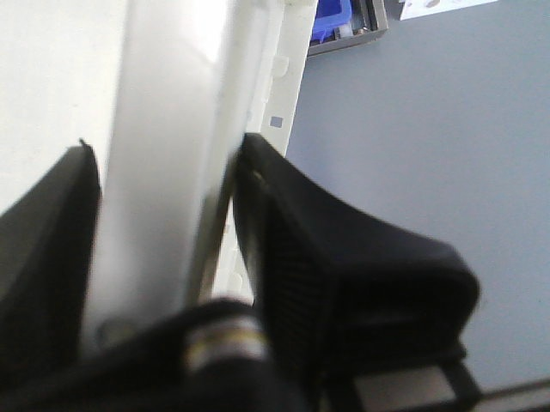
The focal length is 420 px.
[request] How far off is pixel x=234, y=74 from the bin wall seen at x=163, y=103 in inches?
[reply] 0.7
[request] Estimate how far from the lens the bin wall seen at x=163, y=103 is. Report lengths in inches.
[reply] 3.4
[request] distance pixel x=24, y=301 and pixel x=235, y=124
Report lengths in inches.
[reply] 2.2
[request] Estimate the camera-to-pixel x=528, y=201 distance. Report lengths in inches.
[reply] 40.6
